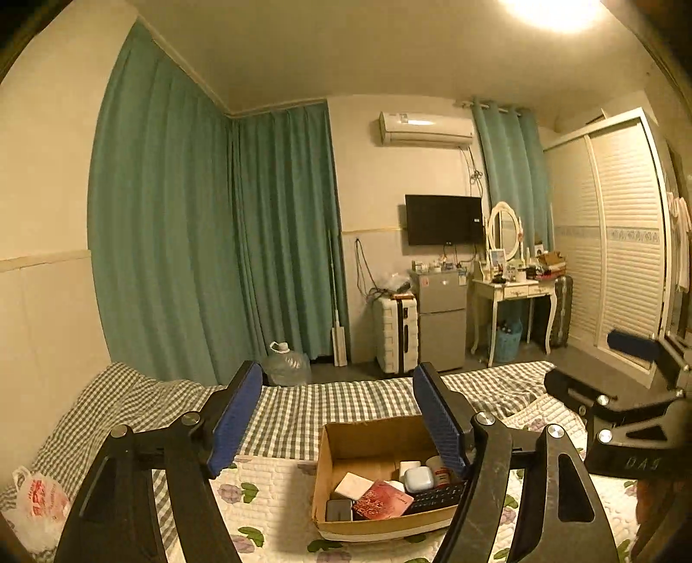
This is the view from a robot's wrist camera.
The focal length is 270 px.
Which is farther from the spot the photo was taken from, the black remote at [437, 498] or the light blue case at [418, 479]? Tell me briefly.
the light blue case

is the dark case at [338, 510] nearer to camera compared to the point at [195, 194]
Yep.

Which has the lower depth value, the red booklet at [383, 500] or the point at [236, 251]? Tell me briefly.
Should be the red booklet at [383, 500].

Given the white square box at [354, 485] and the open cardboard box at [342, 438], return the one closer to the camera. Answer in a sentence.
Pretty sure it's the white square box.

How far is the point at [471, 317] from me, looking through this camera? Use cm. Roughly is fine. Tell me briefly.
Maybe 215 centimetres.

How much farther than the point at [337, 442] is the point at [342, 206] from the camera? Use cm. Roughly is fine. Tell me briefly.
Around 176 centimetres deeper.

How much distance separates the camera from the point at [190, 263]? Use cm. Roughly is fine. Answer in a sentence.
The point at [190, 263] sits about 145 centimetres away.

